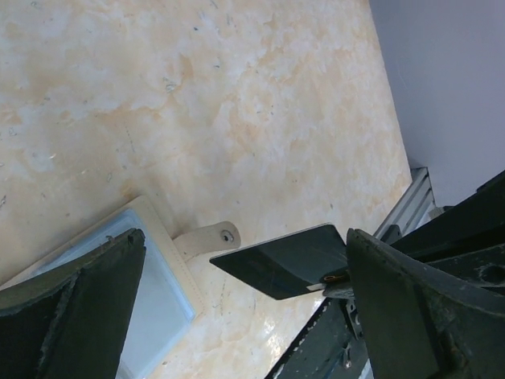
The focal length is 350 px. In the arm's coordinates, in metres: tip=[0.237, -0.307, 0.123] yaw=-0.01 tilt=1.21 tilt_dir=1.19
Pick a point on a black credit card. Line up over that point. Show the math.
Black credit card: at (293, 273)
Spot straight below the gripper: (126, 245)
Offset right in the image ≈ 0.053 m
Offset up in the image ≈ -0.016 m
Image right, in the arm's axes = (cos(yaw), sin(yaw)) = (cos(-0.01), sin(-0.01)) = (1.000, -0.010)
Image up, in the arm's axes = (-sin(yaw), cos(yaw)) = (0.010, 1.000)
Move = offset right * image right + offset up * image up = 0.053 * (1.000, -0.010) + (-0.016) * (0.010, 1.000) = (0.053, -0.017) m
Goal = tip + move = (0.237, -0.307) + (0.053, -0.017) = (0.290, -0.324) m
Distance to move = sqrt(0.053^2 + (-0.017)^2) = 0.056 m
Lined up before the move (within 0.02 m)? 0.056 >= 0.02, so no
